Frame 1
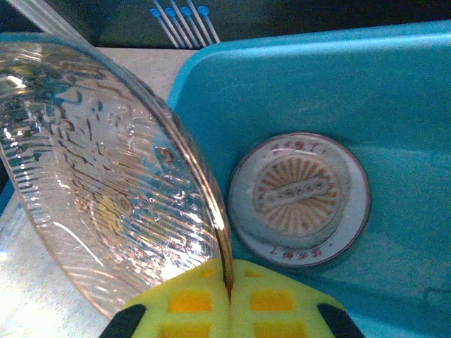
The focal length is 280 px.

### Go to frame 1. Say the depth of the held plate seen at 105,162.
124 millimeters

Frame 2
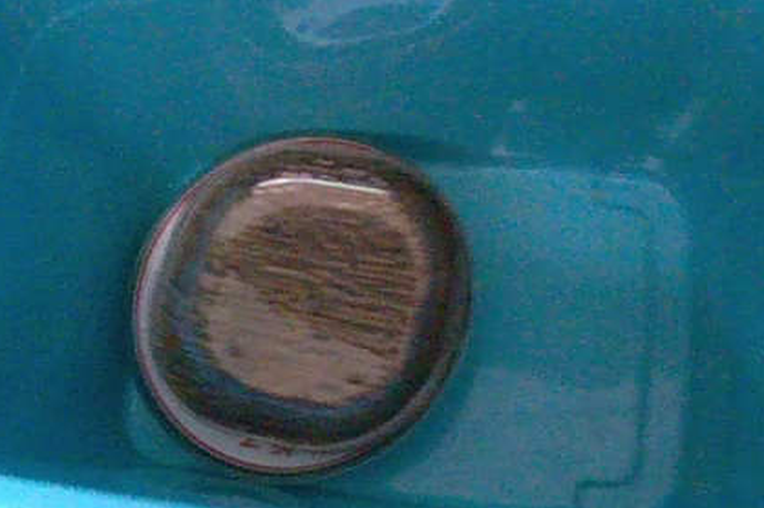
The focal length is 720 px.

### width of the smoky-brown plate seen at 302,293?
166 millimeters

